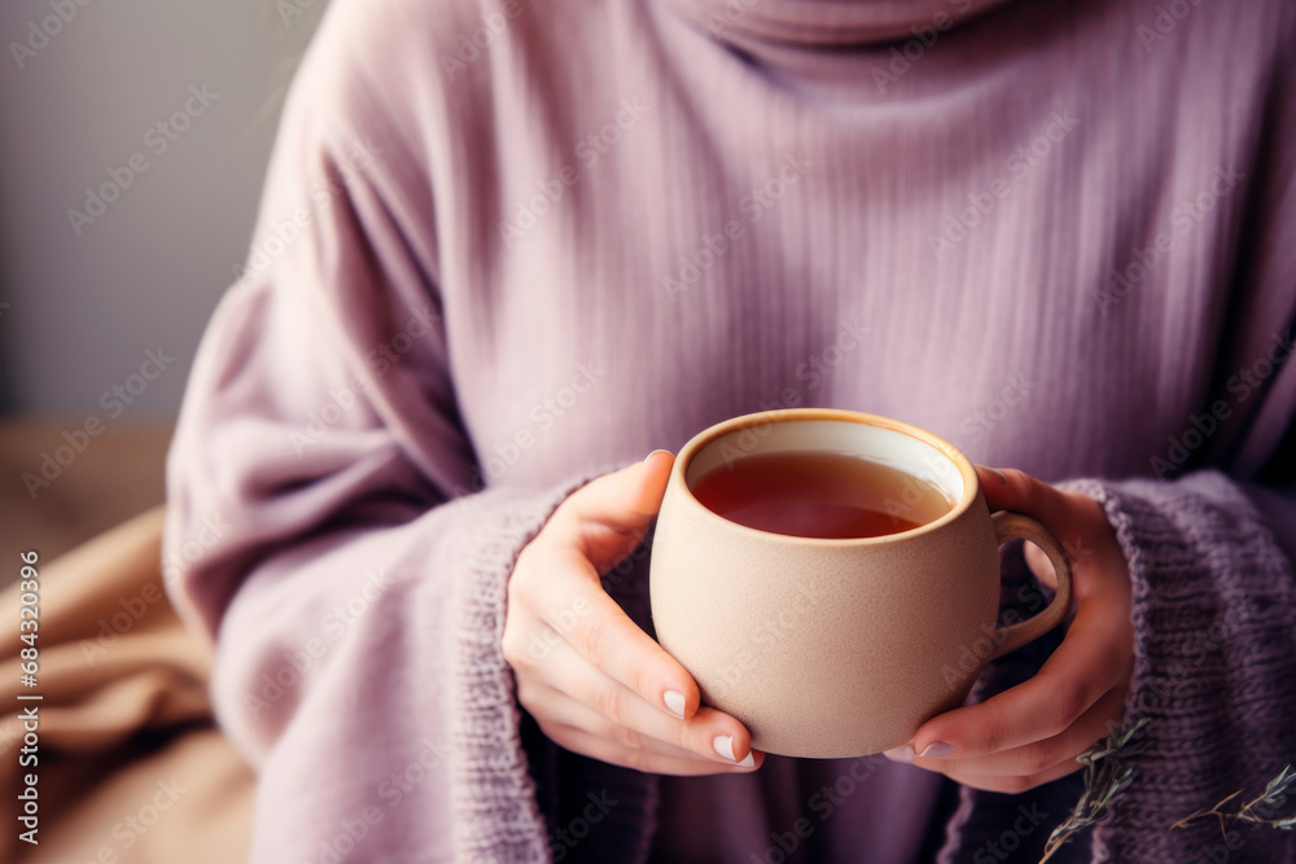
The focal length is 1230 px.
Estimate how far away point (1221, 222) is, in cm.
52.3
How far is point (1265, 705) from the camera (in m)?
0.455
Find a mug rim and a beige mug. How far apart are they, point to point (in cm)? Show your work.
Mug rim: pixel (828, 416), depth ≈ 38.8 cm
Beige mug: pixel (836, 595), depth ≈ 32.1 cm
Offset across the image ≈ 4.8 cm
Depth offset = 38.8 - 32.1 = 6.7 cm
Total distance = sqrt(offset across the image^2 + depth offset^2) = sqrt(4.8^2 + 6.7^2) = 8.2 cm
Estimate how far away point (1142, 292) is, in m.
0.543
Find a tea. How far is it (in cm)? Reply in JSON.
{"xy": [819, 495], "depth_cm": 39.9}
